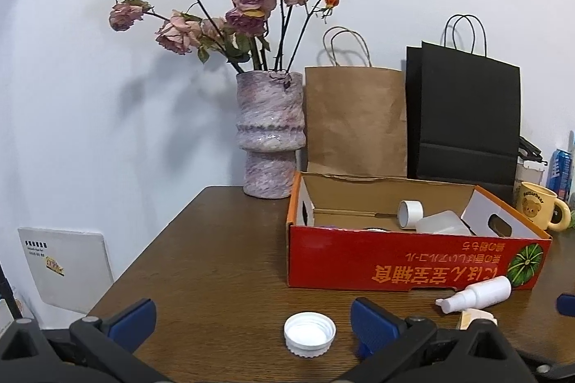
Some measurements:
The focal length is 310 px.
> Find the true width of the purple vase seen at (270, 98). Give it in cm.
12.6cm
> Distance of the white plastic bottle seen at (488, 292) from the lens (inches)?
9.4in
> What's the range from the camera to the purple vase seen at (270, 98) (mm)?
503mm
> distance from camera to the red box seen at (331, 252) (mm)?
287mm
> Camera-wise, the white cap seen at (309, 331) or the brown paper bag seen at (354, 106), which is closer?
The white cap
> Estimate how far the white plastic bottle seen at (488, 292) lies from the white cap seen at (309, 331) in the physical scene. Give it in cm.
19.6cm
